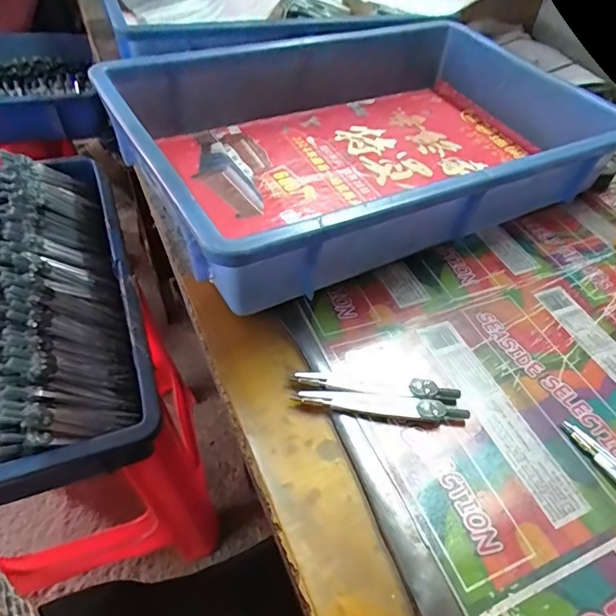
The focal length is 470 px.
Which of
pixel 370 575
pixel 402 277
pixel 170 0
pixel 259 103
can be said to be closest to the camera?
pixel 370 575

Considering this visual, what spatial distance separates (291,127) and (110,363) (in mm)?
309

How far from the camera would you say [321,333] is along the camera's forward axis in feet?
1.13

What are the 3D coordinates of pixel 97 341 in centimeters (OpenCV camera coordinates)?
(-20.4, 3.3, 46.9)

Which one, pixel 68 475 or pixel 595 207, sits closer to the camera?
pixel 68 475

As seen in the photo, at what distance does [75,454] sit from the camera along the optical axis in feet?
1.23

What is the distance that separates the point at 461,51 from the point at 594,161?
0.754 feet

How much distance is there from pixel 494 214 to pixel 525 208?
4.4 cm

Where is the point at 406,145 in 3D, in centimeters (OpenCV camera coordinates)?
(10.8, -17.7, 52.3)

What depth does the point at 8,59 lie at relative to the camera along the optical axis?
2.656ft

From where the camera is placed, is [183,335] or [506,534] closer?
[506,534]

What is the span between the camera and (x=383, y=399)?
30.3 cm

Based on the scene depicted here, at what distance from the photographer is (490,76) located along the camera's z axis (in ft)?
1.82

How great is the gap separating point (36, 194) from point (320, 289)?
1.237ft

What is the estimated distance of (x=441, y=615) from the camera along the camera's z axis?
0.22 m

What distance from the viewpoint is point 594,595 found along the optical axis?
0.769 feet

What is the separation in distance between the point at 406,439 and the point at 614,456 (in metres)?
0.13

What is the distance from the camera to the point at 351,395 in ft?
1.00

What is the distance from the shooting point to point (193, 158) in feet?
1.55

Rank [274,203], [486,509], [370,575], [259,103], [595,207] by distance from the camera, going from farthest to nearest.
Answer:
[259,103] → [595,207] → [274,203] → [486,509] → [370,575]

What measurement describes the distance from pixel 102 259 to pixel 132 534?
416 millimetres

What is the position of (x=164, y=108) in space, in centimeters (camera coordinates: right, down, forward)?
(-14.0, -19.5, 48.0)

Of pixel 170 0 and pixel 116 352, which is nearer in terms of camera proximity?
pixel 116 352
